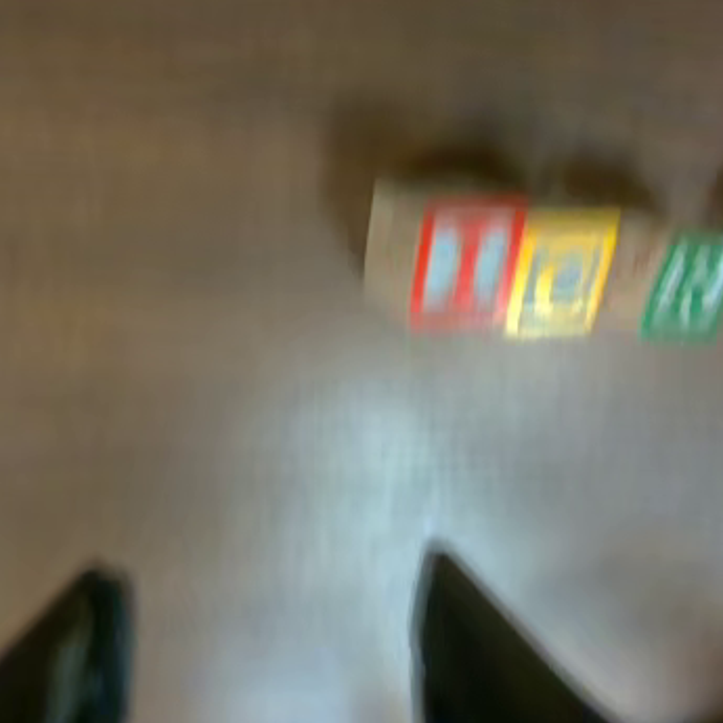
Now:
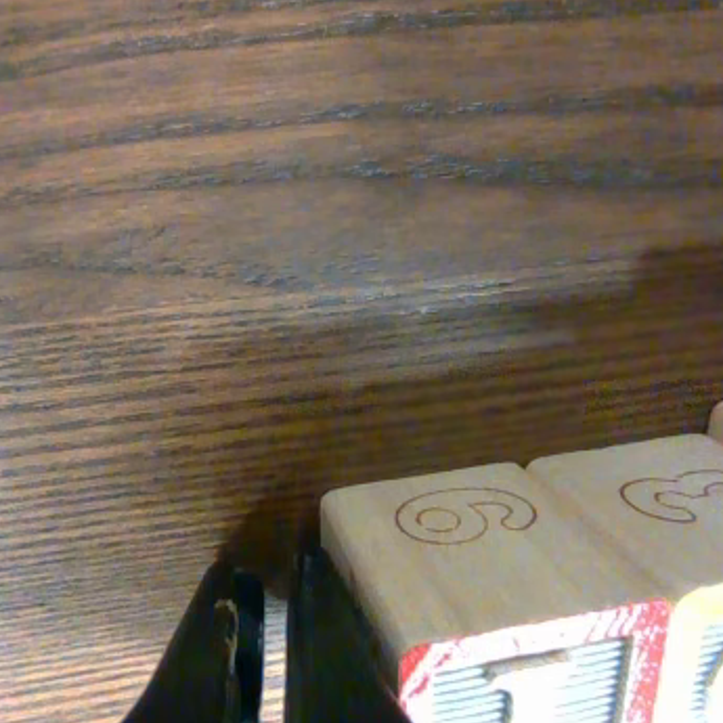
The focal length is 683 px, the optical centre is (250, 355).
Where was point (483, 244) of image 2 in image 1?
[636, 111]
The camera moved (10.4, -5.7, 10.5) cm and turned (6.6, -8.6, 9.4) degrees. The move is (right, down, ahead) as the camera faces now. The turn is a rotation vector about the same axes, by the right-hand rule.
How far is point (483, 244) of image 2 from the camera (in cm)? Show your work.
Match in image 1: (636, 111)
Lens distortion: small
Corrected for the turn = (636, 111) rotated by (-6.6, 8.6, -9.4) degrees = (721, 107)
Disparity in x = 721 − 483 = 238 px
Pixels from centre = 721 − 250 = 471 px
Depth = (focal length × move right − pixels from centre × move ahead) / disparity = (683 × 10.4 − 471 × 10.5) / 238 = (7103.2 − 4945.5) / 238 = 2157.7 / 238 = 9.1 cm
